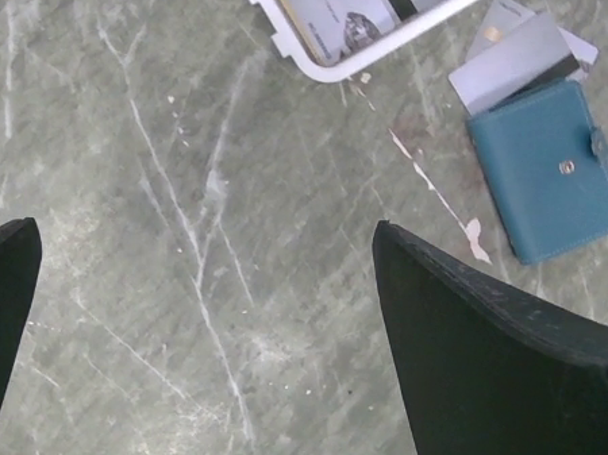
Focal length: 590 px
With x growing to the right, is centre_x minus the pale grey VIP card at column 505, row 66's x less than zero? yes
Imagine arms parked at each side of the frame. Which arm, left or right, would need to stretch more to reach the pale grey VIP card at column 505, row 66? left
